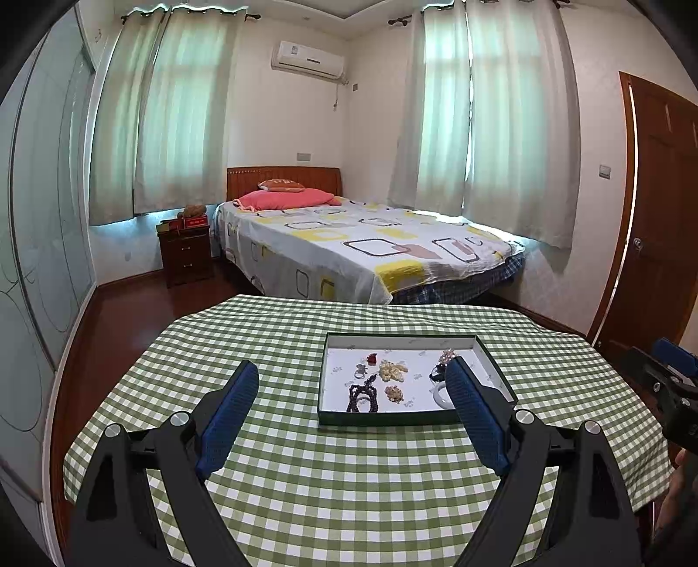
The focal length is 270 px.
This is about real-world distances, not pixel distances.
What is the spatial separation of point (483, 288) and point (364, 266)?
2.907 feet

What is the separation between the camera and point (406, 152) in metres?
2.111

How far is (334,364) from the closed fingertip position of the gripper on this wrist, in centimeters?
38.3

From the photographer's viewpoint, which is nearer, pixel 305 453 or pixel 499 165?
pixel 305 453

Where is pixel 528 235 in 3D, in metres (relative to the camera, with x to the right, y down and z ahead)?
(1.219, -0.392, 1.544)

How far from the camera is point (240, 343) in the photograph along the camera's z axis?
1.751ft

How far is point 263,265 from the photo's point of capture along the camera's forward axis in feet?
4.650

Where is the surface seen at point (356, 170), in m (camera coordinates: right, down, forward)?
(0.045, -1.360, 2.789)

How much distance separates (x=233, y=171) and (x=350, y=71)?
1905mm

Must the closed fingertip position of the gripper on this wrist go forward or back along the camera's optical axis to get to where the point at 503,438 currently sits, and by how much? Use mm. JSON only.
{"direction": "back", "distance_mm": 65}

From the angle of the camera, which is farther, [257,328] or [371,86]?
[371,86]

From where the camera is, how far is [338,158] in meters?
2.929

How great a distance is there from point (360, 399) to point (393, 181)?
229.7 centimetres

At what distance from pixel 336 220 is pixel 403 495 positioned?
5.036ft

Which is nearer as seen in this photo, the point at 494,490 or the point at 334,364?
the point at 494,490

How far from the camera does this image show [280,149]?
2468mm

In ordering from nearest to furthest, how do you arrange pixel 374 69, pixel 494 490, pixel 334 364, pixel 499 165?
1. pixel 494 490
2. pixel 334 364
3. pixel 499 165
4. pixel 374 69

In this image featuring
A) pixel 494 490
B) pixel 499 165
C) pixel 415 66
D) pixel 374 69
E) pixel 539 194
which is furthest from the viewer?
pixel 374 69

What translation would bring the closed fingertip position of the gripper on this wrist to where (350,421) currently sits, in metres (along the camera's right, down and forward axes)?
(-0.002, 0.152, 0.227)

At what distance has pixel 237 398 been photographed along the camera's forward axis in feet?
0.305

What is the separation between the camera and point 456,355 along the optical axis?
21.06 inches

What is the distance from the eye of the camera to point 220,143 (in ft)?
6.301

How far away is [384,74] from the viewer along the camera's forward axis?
211.1 cm

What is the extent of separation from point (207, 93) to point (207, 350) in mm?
2474

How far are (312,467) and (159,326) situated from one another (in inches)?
62.83

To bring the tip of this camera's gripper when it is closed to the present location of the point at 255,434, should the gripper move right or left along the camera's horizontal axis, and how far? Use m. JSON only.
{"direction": "left", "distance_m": 0.141}

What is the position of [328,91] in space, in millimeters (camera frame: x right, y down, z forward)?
(-285, -2344, 2485)
